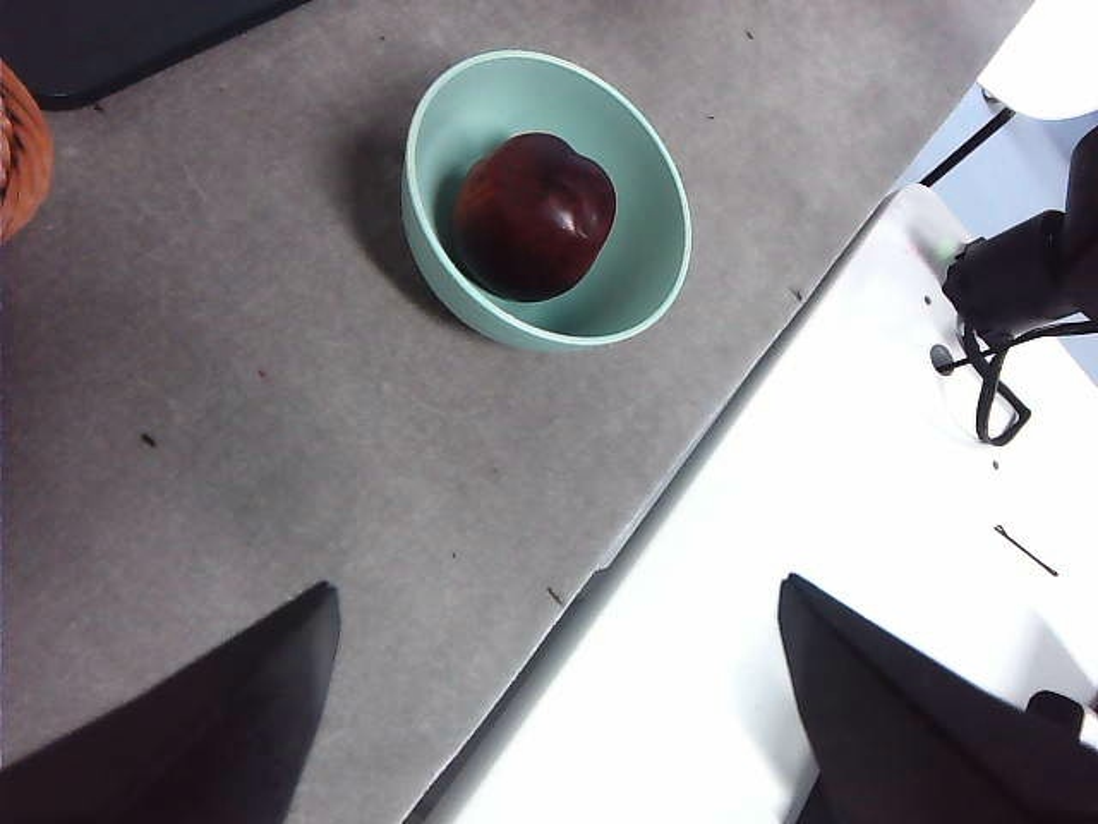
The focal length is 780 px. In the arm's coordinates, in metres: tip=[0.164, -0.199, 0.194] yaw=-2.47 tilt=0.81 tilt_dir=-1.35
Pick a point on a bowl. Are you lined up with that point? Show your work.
Bowl: at (448, 127)
Going straight down, the gripper lands at: (357, 656)
Gap right in the image ≈ 0.011 m
Gap up in the image ≈ 0.199 m
Image right, in the arm's axes = (cos(yaw), sin(yaw)) = (cos(-2.47), sin(-2.47)) = (-0.783, -0.622)
Image up, in the arm's axes = (-sin(yaw), cos(yaw)) = (0.622, -0.783)
Move = gap right * image right + gap up * image up = 0.011 * (-0.783, -0.622) + 0.199 * (0.622, -0.783) = (0.115, -0.163) m
New position = tip + move = (0.164, -0.199) + (0.115, -0.163) = (0.279, -0.362) m
Length of the move = sqrt(0.115^2 + (-0.163)^2) = 0.199 m
Lined up (within 0.02 m)? 0.199 >= 0.02, so no
